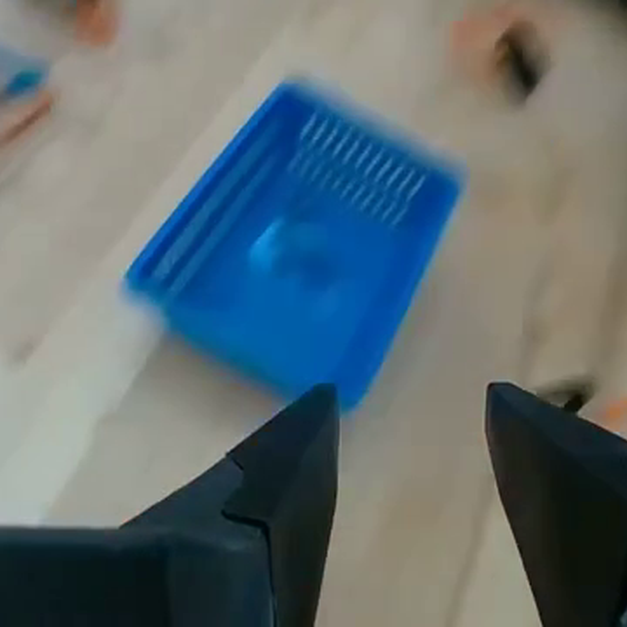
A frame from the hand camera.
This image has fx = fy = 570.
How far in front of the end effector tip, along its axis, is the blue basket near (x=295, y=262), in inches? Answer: About 9 inches, forward only.
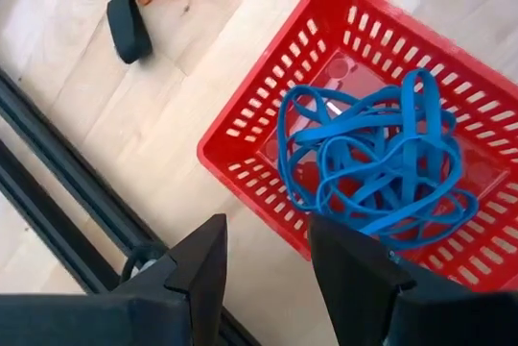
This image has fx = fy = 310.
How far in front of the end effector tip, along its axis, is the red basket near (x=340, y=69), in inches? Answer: About 4 inches, forward only.
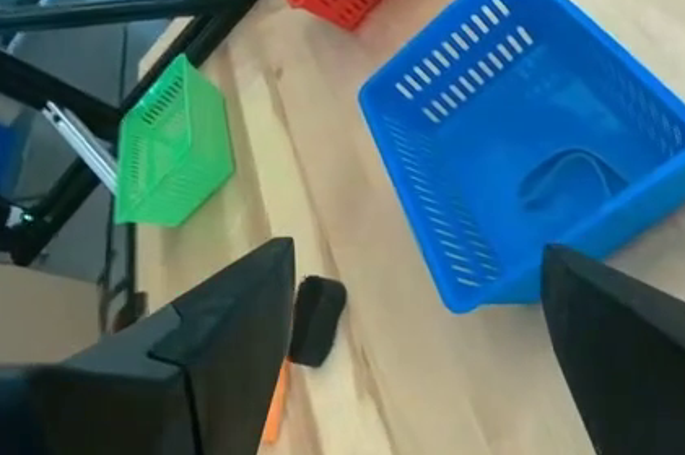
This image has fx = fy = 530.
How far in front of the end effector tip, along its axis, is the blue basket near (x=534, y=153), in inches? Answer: About 7 inches, forward only.
